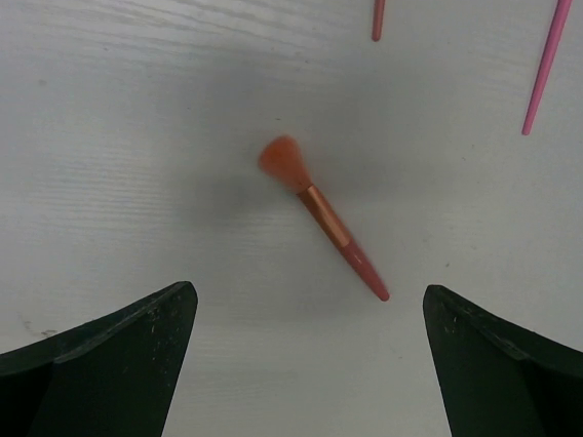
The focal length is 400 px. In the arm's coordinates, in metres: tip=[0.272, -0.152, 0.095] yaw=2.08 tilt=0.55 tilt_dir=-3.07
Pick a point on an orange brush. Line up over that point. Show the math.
Orange brush: at (323, 217)
Going straight down, the gripper lands at: (280, 225)
Offset right in the picture ≈ 0.023 m
Offset up in the picture ≈ 0.004 m
Picture right, in the arm's axes = (cos(yaw), sin(yaw)) = (cos(2.08), sin(2.08)) = (-0.487, 0.873)
Picture up, in the arm's axes = (-sin(yaw), cos(yaw)) = (-0.873, -0.487)
Move = offset right · picture right + offset up · picture up = 0.023 · (-0.487, 0.873) + 0.004 · (-0.873, -0.487) = (-0.015, 0.018) m
Goal = tip + move = (0.272, -0.152) + (-0.015, 0.018) = (0.257, -0.134) m
Length of the move = √((-0.015)² + 0.018²) = 0.023 m
Already lined up (within 0.02 m)? 0.023 ≥ 0.02, so no
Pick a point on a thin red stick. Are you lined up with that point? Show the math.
Thin red stick: at (380, 14)
Going straight down, the gripper lands at: (280, 225)
Offset right in the picture ≈ 0.050 m
Offset up in the picture ≈ 0.102 m
Picture right, in the arm's axes = (cos(yaw), sin(yaw)) = (cos(2.08), sin(2.08)) = (-0.487, 0.873)
Picture up, in the arm's axes = (-sin(yaw), cos(yaw)) = (-0.873, -0.487)
Move = offset right · picture right + offset up · picture up = 0.050 · (-0.487, 0.873) + 0.102 · (-0.873, -0.487) = (-0.113, -0.006) m
Goal = tip + move = (0.272, -0.152) + (-0.113, -0.006) = (0.159, -0.158) m
Length of the move = √((-0.113)² + (-0.006)²) = 0.113 m
Lined up (within 0.02 m)? 0.113 ≥ 0.02, so no
